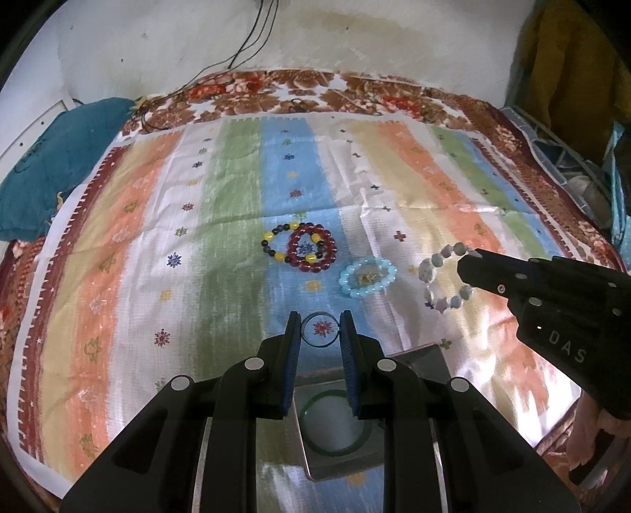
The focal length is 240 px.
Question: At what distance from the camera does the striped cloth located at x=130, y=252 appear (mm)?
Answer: 292 millimetres

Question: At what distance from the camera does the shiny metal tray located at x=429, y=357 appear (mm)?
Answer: 201 millimetres

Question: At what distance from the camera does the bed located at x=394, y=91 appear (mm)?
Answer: 721 millimetres

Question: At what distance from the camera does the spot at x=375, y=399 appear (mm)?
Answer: 66 millimetres

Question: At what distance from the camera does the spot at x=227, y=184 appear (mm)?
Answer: 399 millimetres

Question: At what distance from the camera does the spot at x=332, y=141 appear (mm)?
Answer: 509 millimetres

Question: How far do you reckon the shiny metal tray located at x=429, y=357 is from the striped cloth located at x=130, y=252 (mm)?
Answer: 420 millimetres

